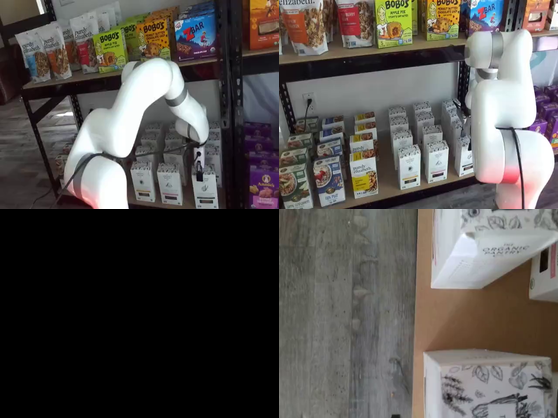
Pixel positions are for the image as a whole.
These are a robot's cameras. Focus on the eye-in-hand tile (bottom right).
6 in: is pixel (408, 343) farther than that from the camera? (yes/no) Yes
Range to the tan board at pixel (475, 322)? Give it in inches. 13.1
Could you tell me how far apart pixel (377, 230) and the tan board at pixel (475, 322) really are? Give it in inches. 8.2
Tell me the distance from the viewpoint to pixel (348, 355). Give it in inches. 15.3
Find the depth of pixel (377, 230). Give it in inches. 16.0
